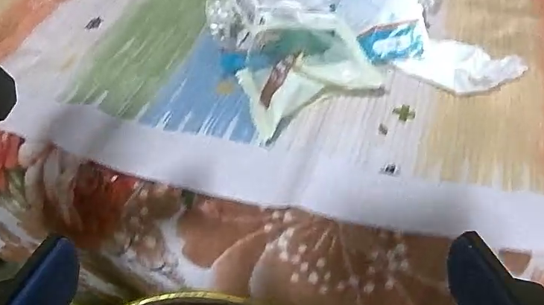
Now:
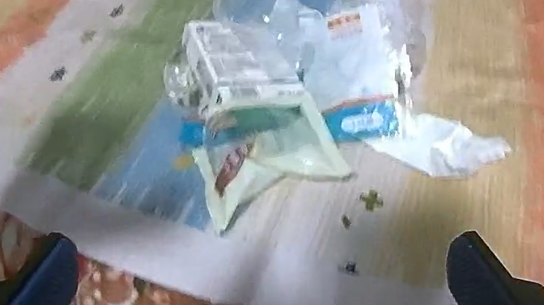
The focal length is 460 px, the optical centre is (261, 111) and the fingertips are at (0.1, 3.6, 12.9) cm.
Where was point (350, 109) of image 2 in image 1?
[381, 32]
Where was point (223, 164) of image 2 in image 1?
[269, 75]
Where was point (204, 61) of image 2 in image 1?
out of view
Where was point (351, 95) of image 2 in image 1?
[380, 21]
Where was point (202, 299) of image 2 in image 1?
[251, 204]
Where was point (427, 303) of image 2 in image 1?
[464, 199]
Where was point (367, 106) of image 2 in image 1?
[396, 30]
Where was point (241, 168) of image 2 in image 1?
[287, 78]
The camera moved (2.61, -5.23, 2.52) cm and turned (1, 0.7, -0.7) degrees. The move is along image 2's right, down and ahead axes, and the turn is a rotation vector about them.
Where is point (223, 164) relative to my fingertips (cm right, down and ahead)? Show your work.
Same point in image 1: (269, 75)
Lens distortion: small
Corrected for the turn = (269, 75) rotated by (-1, -0.7, 0.7) degrees = (264, 83)
Disparity in y = 83 − 164 = -81 px
Pixels from centre = 83 − 111 = -28 px
Depth = (focal length × move down − pixels from centre × move ahead) ÷ disparity = (460 × (-5.23) − (-28) × 2.52) ÷ (-81) = (-2405.8 − (-70.56)) ÷ (-81) = -2335.24 ÷ (-81) = 28.8 cm
Right of the camera = (x − centre x) × depth ÷ focal length = (223 − 261) × 28.8 ÷ 460 = -2.4 cm
Down from the camera = (y − centre y) × depth ÷ focal length = (164 − 111) × 28.8 ÷ 460 = 3.3 cm
From the fingertips = (right, down, depth) − fingertips = (-2.4, 3.3, 28.8) − (0.1, 3.6, 12.9) = (-2.5, -0.3, 15.9) cm
If I closed now, would that point be between the fingertips? no
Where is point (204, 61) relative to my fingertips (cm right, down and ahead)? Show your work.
Same point in image 1: out of view, so can't triangulate
Depth by eye ≈ 33.8 cm
Right of the camera = (x − centre x) × depth ÷ focal length = (204 − 261) × 33.8 ÷ 460 = -4.2 cm
Down from the camera = (y − centre y) × depth ÷ focal length = (61 − 111) × 33.8 ÷ 460 = -3.7 cm
From the fingertips = (right, down, depth) − fingertips = (-4.2, -3.7, 33.8) − (0.1, 3.6, 12.9) = (-4.3, -7.3, 20.9) cm
If I closed now, would that point be between the fingertips? no
